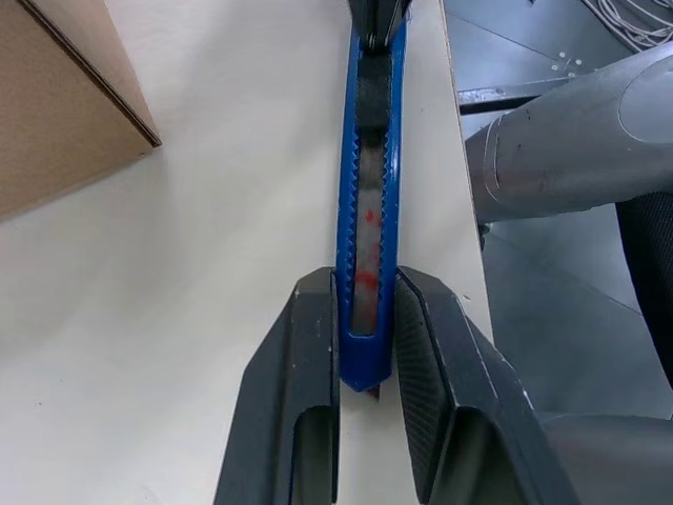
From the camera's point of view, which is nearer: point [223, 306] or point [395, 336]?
point [395, 336]
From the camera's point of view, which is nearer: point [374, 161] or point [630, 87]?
point [374, 161]
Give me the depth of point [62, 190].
116 mm
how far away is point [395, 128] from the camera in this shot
107 mm
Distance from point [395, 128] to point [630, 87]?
223 mm
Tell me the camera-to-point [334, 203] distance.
117 mm
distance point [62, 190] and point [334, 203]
77 mm
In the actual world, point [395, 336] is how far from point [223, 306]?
50 mm
